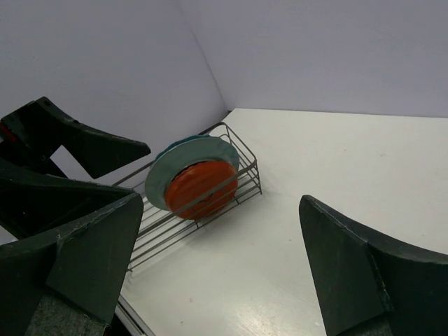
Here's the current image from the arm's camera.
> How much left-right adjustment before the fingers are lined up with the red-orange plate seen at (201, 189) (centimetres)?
5.4 left
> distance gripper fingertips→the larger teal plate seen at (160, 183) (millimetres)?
430
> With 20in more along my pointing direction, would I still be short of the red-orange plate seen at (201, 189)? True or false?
False
